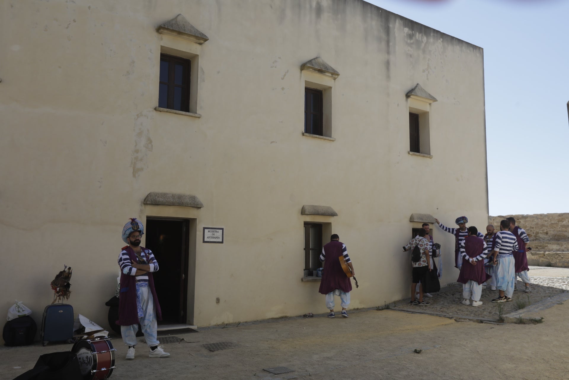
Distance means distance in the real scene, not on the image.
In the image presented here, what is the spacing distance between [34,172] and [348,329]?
625cm

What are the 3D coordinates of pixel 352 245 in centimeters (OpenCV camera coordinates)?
(167, 136, 1238)

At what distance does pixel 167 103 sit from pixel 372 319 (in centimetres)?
628

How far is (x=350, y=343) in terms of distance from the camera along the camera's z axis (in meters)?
8.20

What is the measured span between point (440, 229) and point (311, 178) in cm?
505

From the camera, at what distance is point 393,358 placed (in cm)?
694

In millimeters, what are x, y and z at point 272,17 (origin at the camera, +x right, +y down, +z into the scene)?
(-280, -3929, 11438)

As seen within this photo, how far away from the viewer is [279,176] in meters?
11.2

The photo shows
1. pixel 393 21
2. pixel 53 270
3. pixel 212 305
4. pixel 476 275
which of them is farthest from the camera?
pixel 393 21

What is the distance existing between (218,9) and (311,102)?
128 inches

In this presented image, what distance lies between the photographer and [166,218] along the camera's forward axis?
9.73 meters

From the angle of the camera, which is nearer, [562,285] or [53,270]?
[53,270]

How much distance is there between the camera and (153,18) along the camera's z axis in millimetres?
9742

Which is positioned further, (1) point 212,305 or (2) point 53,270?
(1) point 212,305

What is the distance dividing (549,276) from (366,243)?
7329 millimetres

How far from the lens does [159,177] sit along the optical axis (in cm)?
955

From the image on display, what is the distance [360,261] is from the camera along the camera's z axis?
12.5 meters

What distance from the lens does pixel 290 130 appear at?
1153 cm

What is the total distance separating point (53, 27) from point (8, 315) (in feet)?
16.0

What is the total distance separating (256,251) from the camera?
10703 mm

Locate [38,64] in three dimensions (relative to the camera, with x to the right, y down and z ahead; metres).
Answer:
(-4.19, -2.13, 8.55)

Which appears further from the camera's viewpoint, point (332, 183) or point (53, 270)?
point (332, 183)

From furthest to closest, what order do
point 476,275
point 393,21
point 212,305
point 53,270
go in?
point 393,21 > point 476,275 > point 212,305 > point 53,270
